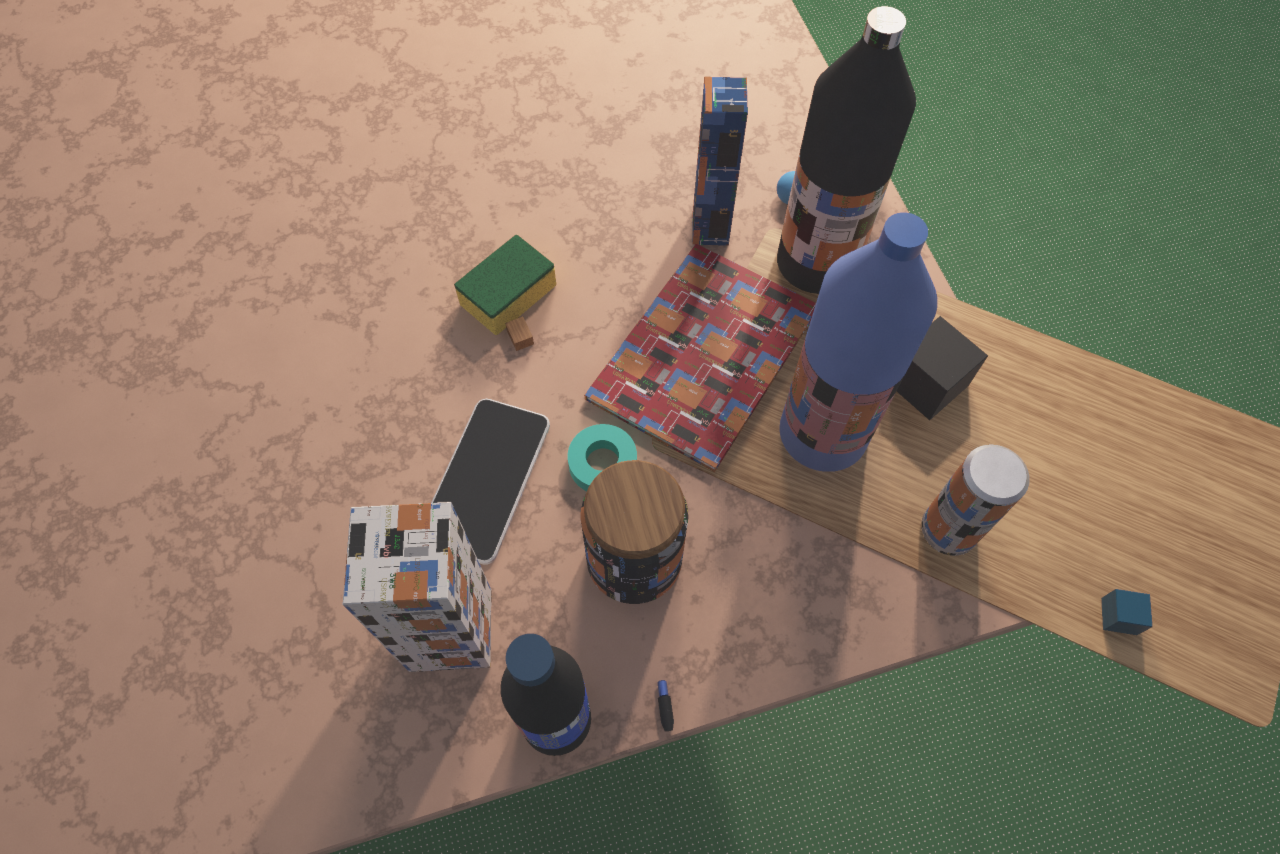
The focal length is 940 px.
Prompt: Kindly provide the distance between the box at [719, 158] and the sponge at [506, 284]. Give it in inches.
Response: about 9.7 inches

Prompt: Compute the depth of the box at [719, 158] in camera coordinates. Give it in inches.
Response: about 35.7 inches

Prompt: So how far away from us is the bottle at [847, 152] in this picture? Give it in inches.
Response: about 31.9 inches

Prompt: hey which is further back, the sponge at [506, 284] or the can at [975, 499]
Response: the sponge

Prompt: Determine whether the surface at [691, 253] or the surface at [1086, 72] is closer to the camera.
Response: the surface at [691, 253]

